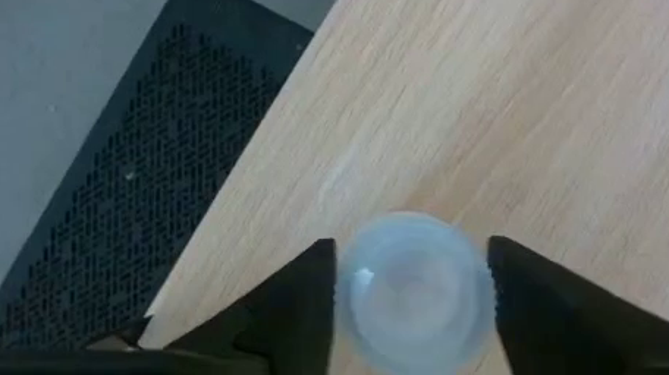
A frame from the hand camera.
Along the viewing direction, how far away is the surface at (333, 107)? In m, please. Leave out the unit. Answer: 0.152
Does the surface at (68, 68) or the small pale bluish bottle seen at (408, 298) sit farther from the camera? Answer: surface at (68, 68)
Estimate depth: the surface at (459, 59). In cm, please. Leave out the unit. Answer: 14.8
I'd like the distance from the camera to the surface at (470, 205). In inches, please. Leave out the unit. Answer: 5.7
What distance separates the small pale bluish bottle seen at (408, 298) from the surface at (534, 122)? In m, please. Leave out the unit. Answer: 0.086
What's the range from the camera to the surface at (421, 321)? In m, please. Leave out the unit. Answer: 0.086
